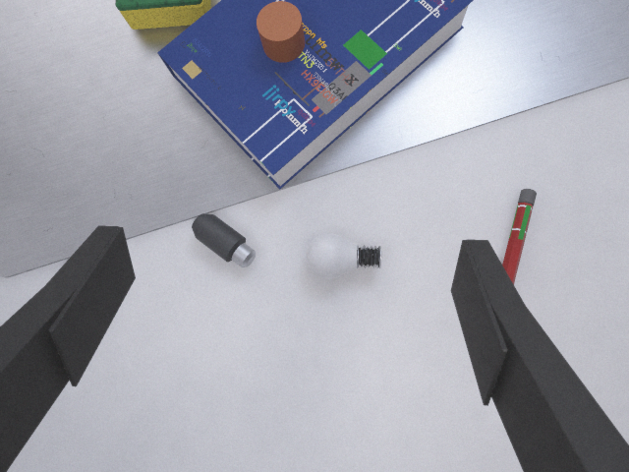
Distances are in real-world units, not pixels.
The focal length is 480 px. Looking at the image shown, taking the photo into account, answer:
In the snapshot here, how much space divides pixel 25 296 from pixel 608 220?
1.444 feet

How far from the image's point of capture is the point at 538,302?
0.343 meters

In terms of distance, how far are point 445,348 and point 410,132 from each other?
164 mm

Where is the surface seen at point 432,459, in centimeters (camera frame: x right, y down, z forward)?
(8.0, 15.1, 32.6)

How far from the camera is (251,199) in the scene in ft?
1.227

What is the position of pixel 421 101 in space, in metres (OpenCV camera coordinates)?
(0.084, -0.105, 0.380)

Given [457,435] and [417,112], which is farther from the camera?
[417,112]

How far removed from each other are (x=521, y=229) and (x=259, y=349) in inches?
8.11

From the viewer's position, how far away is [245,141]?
34.7cm

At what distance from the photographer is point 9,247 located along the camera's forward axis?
378 millimetres

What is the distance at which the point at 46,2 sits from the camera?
0.425 metres

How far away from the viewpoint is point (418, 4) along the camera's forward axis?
1.184ft

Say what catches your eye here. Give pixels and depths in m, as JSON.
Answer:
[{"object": "cap", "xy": [281, 30], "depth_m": 0.334}, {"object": "pencil", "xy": [519, 232], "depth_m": 0.345}, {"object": "book", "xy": [312, 84], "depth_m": 0.353}, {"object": "plug", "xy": [222, 240], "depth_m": 0.347}]

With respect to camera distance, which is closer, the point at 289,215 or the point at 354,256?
the point at 354,256

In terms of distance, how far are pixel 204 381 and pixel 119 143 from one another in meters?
0.200

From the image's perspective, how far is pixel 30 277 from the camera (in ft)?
1.229

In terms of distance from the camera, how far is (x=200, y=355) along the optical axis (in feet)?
1.156

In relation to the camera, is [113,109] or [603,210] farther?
[113,109]
